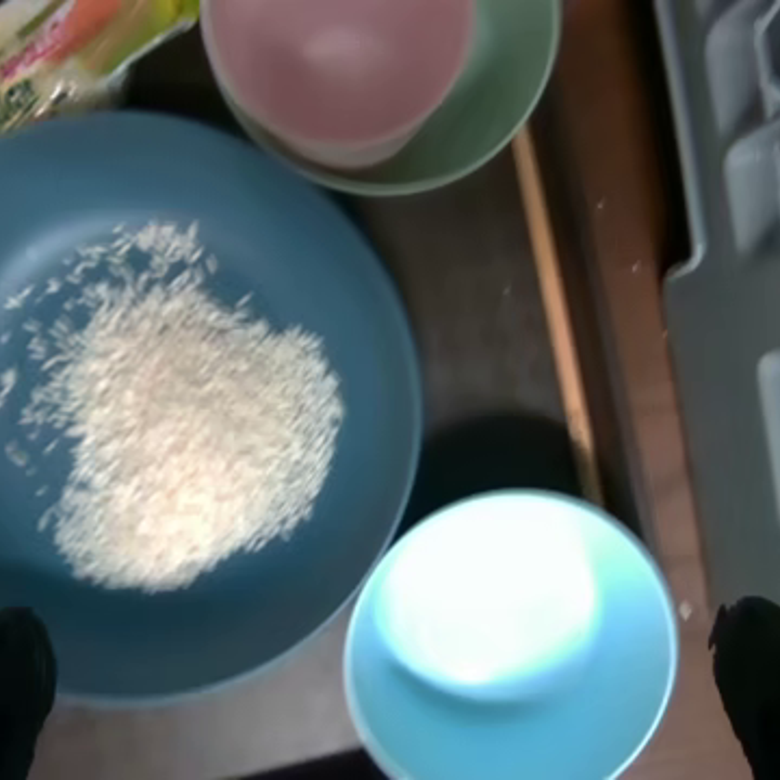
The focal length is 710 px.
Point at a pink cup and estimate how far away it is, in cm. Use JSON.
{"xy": [336, 68], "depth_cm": 20.3}
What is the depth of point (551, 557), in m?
0.287
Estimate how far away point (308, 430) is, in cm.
28.8
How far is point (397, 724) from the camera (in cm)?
27.2
